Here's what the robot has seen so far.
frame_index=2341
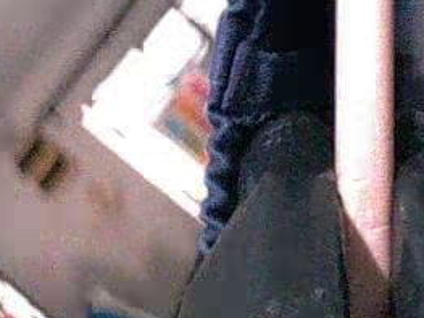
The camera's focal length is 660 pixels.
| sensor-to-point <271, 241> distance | 0.063 metres |
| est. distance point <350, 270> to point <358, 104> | 0.018 metres |
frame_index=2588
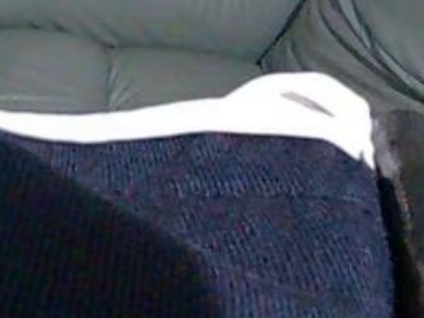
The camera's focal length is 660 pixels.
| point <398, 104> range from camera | 0.816 metres |
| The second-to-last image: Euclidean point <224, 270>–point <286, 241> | 0.007 metres |
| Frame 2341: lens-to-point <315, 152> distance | 0.077 metres |
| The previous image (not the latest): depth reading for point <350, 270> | 0.068 metres |
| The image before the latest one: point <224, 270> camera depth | 0.064 metres |
